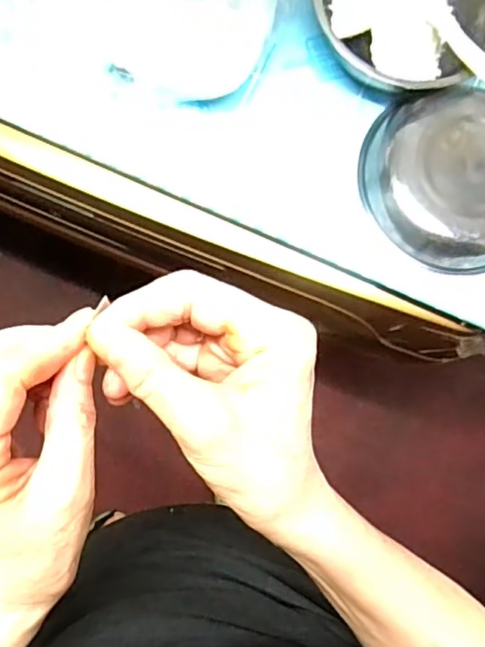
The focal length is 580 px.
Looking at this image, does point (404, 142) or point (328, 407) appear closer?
point (404, 142)

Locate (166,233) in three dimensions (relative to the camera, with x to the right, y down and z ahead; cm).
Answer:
(-8.3, -9.3, 64.2)

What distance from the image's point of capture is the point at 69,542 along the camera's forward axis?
0.218 metres

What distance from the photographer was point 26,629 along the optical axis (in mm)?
227

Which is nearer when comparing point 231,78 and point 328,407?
point 231,78

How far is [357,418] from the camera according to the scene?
1344 millimetres

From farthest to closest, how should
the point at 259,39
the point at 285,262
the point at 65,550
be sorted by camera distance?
1. the point at 285,262
2. the point at 259,39
3. the point at 65,550

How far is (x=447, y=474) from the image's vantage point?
134.8 cm

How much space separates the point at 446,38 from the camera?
602 mm

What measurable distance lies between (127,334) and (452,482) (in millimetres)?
1286

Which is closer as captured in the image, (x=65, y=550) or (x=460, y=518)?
(x=65, y=550)

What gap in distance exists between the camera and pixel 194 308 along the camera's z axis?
0.753 ft

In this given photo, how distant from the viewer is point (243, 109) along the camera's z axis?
1.985 feet

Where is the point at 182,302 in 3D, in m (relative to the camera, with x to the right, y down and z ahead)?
(-0.024, -0.008, 0.232)

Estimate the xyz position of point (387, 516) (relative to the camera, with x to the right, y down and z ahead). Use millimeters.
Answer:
(331, 443, 1312)

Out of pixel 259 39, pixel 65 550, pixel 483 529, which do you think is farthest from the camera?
pixel 483 529

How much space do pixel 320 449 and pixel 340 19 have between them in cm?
89.6

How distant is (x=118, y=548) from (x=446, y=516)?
113.3cm

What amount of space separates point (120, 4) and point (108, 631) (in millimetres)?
551

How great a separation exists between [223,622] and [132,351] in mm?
158

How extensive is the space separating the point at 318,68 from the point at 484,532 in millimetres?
1108

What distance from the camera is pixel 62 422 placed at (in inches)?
8.65

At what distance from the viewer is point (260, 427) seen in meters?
0.225
